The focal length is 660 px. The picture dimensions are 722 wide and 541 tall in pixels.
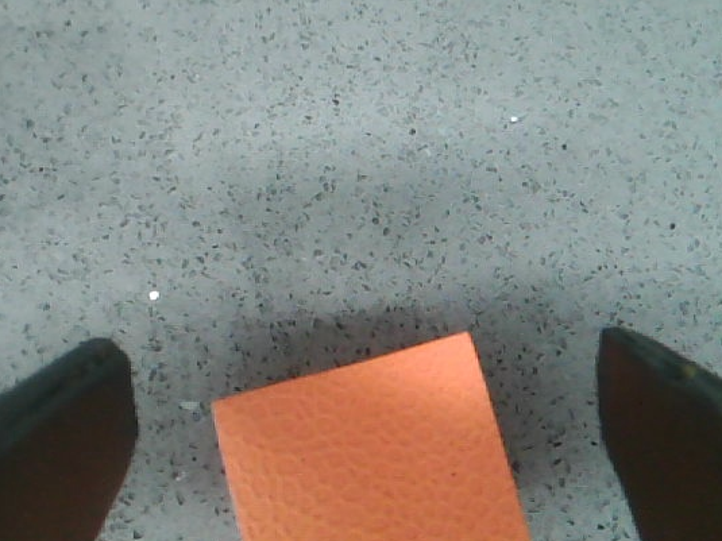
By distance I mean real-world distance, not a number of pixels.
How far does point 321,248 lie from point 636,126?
124mm

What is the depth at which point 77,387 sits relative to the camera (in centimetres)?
8.4

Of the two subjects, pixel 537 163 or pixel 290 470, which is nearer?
pixel 290 470

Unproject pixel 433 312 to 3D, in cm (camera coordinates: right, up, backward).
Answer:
(2.4, -1.3, -21.5)

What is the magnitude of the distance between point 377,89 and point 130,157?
0.09m

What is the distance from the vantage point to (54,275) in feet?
0.68

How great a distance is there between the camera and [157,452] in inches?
7.78

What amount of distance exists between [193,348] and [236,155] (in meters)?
0.07

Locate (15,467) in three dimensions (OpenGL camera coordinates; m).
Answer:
(-0.036, -0.021, -0.072)

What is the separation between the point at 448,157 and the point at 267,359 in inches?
3.65

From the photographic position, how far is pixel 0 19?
0.23 metres

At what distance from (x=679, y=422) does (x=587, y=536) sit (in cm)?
13.8

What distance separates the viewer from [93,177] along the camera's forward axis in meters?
0.22

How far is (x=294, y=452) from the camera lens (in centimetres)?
14.2

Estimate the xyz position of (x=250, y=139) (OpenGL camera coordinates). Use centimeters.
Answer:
(-3.8, 4.5, -22.5)

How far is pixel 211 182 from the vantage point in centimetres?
22.0

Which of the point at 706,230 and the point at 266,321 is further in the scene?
the point at 706,230

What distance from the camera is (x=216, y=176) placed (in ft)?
0.72

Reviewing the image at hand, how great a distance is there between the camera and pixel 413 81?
236 millimetres

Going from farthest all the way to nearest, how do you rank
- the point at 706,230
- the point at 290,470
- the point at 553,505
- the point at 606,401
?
the point at 706,230 → the point at 553,505 → the point at 290,470 → the point at 606,401

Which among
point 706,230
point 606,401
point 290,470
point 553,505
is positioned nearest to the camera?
point 606,401

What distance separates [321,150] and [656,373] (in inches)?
6.25

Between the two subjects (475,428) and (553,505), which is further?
(553,505)
